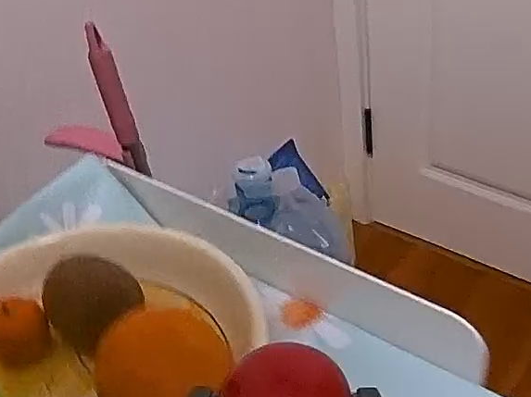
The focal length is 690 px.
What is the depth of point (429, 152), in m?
1.40
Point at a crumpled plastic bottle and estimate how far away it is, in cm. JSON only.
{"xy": [270, 199], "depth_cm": 99.7}
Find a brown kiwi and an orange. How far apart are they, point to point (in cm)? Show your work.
Brown kiwi: pixel (89, 302), depth ~ 34.1 cm
Orange: pixel (164, 366), depth ~ 28.5 cm
Difference in the image plane ~ 5.3 cm
Depth difference = 34.1 - 28.5 = 5.6 cm
Straight-line distance = sqrt(difference in the image plane**2 + depth difference**2) = sqrt(5.3**2 + 5.6**2) = 7.7 cm
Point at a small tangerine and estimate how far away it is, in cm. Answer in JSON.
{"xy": [16, 331], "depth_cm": 33.9}
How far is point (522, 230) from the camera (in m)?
1.35
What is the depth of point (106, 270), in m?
0.35
